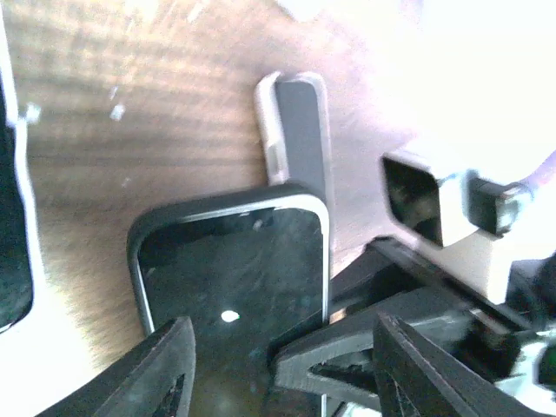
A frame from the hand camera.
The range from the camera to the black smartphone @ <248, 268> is 0.125 m.
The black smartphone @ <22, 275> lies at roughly 0.110 m from the camera.
